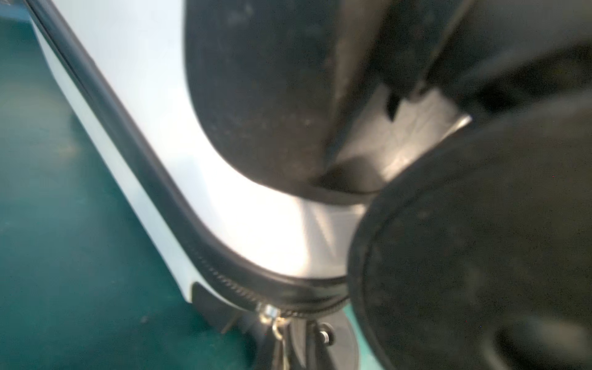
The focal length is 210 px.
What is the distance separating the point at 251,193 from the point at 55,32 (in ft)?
0.40

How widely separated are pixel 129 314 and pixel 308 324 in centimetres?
12.6

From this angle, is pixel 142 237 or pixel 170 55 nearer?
pixel 170 55

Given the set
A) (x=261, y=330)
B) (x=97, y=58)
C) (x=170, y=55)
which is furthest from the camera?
(x=261, y=330)

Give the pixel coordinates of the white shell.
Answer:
[256,230]

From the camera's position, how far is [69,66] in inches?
3.76

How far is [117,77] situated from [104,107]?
0.048 feet

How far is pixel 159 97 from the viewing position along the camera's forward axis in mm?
70

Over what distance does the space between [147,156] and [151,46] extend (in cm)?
3.4

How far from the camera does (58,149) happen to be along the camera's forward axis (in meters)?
0.18

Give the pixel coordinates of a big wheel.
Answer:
[480, 272]

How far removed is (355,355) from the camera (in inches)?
5.66

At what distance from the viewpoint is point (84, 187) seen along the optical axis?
6.71 inches

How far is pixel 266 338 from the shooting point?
7.6cm

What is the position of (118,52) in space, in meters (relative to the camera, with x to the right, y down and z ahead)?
(-0.063, -0.049, 0.075)

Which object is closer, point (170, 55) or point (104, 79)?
point (170, 55)

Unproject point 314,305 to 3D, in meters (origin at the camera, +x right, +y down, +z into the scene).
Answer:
(0.008, 0.036, 0.074)

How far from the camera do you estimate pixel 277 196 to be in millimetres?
62

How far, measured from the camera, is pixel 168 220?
3.11 inches
